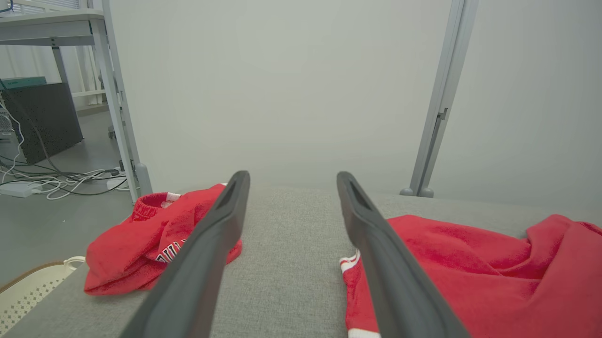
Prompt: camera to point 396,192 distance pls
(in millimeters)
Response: 765 millimeters

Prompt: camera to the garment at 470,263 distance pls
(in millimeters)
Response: 242 millimeters

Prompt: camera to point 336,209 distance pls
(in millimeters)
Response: 401 millimeters

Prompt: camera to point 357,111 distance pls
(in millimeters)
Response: 683 millimeters

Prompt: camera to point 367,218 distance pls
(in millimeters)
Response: 78 millimeters

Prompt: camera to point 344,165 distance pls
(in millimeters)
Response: 749 millimeters

